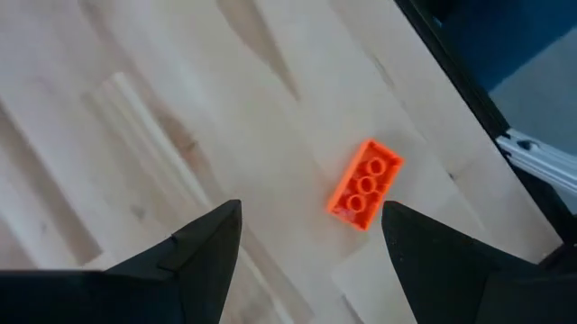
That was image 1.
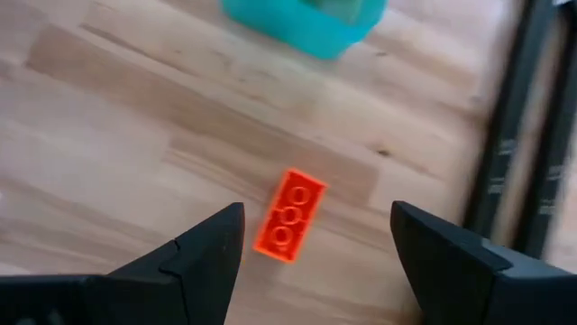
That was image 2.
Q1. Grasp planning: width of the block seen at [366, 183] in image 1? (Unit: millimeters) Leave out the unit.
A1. 36

